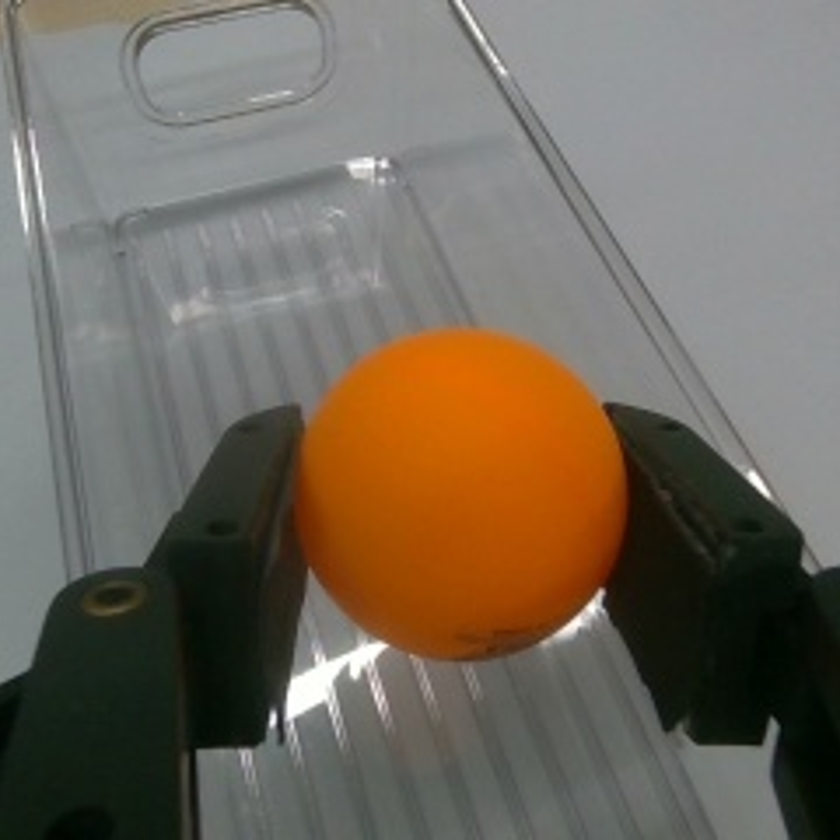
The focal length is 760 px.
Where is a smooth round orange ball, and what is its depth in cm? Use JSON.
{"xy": [463, 463], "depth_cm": 6.9}
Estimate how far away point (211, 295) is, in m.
0.220
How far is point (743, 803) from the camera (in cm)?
15.5
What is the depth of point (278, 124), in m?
0.255
